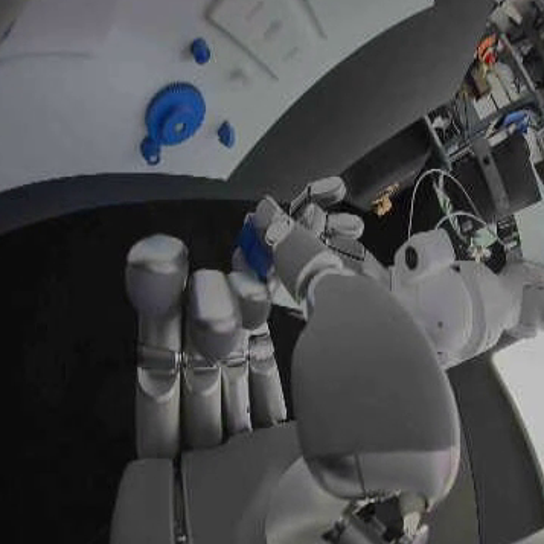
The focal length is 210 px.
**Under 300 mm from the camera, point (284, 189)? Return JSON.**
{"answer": false}

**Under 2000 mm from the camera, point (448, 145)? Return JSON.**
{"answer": true}

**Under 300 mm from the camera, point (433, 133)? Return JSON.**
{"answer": false}

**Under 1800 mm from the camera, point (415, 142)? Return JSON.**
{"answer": true}

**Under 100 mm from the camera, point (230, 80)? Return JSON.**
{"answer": false}

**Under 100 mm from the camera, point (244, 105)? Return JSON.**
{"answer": false}

